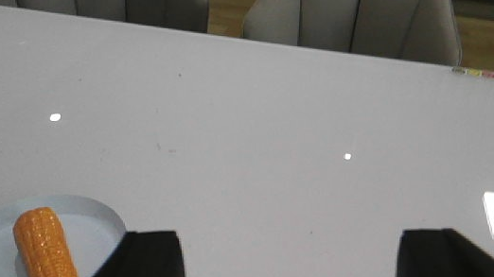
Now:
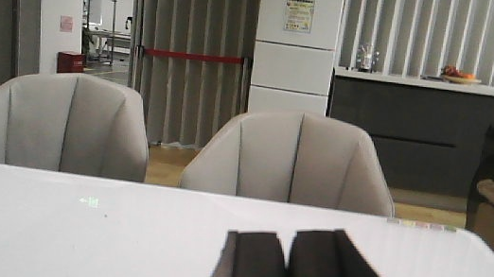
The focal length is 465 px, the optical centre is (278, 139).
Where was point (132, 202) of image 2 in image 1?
[201, 58]
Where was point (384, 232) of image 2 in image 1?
[449, 84]
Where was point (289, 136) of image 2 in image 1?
out of view
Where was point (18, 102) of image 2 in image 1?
out of view
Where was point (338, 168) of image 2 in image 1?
[406, 10]
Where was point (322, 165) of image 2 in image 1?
[388, 6]
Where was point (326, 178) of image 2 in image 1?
[393, 20]
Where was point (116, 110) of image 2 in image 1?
out of view
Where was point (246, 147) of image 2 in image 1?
out of view
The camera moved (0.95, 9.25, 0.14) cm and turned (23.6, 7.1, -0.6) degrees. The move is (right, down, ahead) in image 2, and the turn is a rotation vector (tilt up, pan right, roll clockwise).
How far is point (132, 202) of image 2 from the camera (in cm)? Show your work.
Same point in image 1: (201, 58)
Lens distortion: small
Corrected for the turn = (201, 58) rotated by (-23.6, -7.1, 0.6) degrees = (138, 252)
Parallax in y = 252 - 202 = 50 px
Pixels from centre = 252 - 139 = 113 px
Depth = (focal length * move down - pixels from centre * move ahead) / parallax = (465 * 9.25 - 113 * 0.14) / 50 = (4301.25 - 15.82) / 50 = 4285.43 / 50 = 85.7 cm
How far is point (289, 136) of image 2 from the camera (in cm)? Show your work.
Same point in image 1: out of view, so can't triangulate
Estimated depth ≈ 114.8 cm
